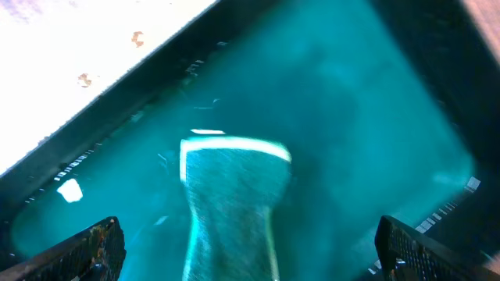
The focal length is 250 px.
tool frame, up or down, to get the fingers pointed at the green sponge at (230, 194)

down

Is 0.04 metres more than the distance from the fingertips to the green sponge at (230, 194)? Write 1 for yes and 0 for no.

0

